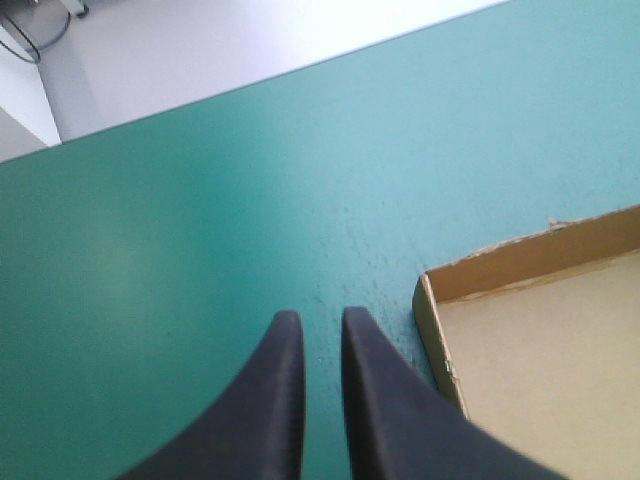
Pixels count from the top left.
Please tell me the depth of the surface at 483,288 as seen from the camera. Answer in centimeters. 40.7
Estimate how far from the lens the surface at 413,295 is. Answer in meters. 0.420
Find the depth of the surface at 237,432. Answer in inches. 2.7
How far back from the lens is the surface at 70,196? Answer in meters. 0.504
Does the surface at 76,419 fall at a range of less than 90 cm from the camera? yep
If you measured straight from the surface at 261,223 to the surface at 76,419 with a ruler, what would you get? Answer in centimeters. 22.9
